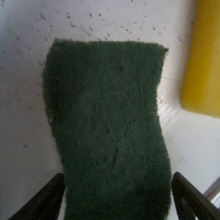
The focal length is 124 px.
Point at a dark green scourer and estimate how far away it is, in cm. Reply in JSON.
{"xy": [105, 106], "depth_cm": 7.1}
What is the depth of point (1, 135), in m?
0.092
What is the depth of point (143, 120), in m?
0.071
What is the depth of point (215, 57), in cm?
7.1
